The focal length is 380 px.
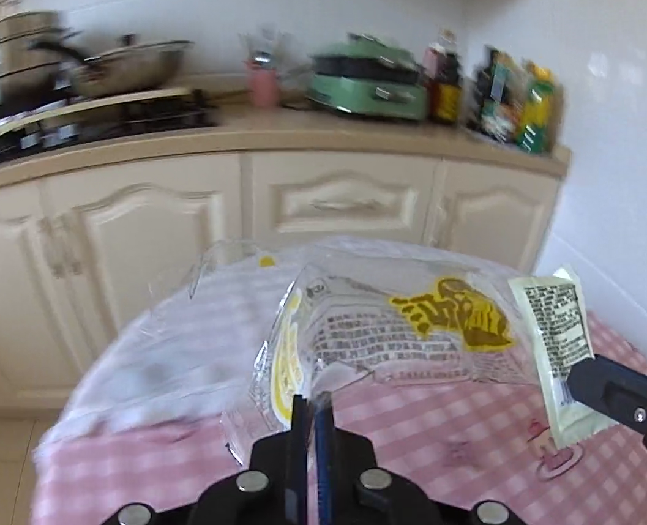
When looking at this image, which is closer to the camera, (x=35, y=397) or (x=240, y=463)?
(x=240, y=463)

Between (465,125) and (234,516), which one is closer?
(234,516)

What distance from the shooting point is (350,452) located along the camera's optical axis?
3.41 inches

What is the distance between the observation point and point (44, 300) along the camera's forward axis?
68.9 cm

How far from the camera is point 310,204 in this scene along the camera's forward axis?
2.462ft

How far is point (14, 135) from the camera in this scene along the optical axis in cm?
69.1

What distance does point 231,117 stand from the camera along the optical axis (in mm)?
807

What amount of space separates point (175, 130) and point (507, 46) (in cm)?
104.5

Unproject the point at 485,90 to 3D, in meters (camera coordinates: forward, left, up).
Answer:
(0.916, -0.453, 0.497)

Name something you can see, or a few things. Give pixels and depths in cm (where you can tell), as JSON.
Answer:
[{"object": "yellow logo", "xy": [483, 320]}, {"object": "pink checked table", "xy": [427, 453], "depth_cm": 21.2}, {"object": "green appliance", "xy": [366, 79], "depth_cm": 77.3}]

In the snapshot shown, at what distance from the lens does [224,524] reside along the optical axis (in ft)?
0.184

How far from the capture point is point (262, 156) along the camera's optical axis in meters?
0.677

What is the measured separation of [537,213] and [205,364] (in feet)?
3.141

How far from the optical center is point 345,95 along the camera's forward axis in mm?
807

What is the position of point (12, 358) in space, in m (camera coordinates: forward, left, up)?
(0.730, 0.834, -0.228)

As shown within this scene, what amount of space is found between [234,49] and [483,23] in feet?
2.820

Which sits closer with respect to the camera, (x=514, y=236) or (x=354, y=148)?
(x=354, y=148)

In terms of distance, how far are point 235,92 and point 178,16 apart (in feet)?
1.077
